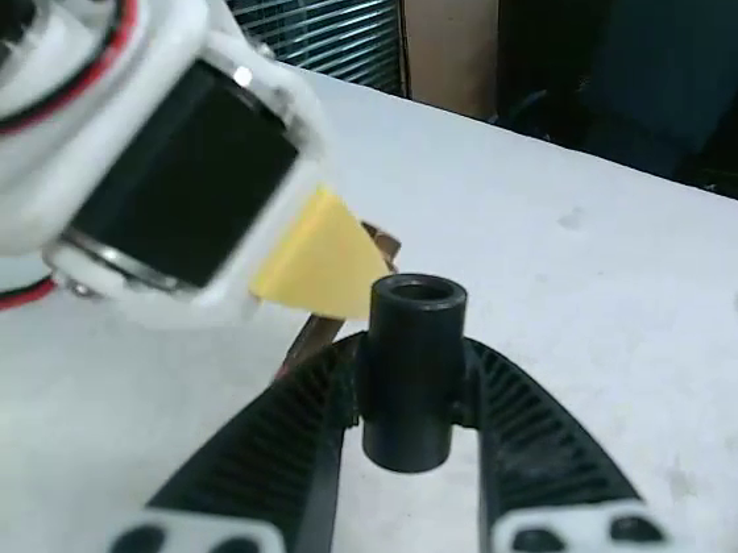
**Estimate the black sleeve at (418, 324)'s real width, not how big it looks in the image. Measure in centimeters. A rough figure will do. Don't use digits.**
two centimetres

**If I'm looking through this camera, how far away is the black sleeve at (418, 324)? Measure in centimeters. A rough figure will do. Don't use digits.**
eleven centimetres

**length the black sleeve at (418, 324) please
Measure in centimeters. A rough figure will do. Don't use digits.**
four centimetres

